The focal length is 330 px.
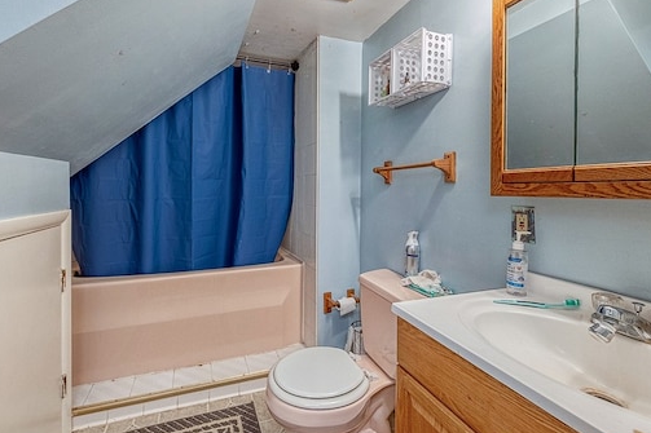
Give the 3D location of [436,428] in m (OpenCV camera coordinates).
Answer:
(0.27, 0.50, 0.81)

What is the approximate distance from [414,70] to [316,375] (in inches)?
50.3

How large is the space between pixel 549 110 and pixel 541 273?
1.54ft

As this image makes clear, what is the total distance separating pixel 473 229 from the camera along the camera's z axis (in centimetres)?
120

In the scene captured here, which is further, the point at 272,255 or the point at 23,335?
the point at 272,255

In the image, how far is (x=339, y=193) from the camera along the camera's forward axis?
199cm

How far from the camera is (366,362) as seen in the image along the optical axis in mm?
1490

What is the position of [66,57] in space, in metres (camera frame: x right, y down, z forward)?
(-0.62, -0.38, 0.79)

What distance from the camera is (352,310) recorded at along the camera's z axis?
198 centimetres

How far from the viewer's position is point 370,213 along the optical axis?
192cm

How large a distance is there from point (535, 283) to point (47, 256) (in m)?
1.72

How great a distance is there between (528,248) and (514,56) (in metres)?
0.59

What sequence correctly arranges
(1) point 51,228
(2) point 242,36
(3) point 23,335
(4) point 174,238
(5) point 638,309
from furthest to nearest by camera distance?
(4) point 174,238, (2) point 242,36, (1) point 51,228, (3) point 23,335, (5) point 638,309

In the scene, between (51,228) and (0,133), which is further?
(51,228)

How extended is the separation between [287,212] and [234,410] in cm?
119

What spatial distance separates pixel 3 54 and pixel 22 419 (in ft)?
3.86

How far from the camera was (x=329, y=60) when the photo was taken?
6.26 ft

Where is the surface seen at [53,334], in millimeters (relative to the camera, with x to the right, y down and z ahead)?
(-1100, 474, 1373)

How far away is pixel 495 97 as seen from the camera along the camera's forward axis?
3.37 feet

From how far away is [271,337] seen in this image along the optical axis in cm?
217

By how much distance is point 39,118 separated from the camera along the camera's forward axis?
97cm

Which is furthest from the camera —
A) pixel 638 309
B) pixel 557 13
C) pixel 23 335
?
pixel 23 335

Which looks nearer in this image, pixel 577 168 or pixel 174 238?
pixel 577 168
